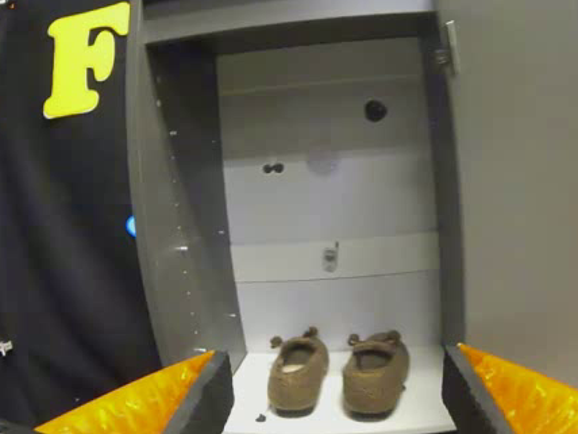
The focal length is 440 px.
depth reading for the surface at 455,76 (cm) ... 36.9
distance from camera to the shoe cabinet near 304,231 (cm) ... 72.0
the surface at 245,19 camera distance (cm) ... 41.5
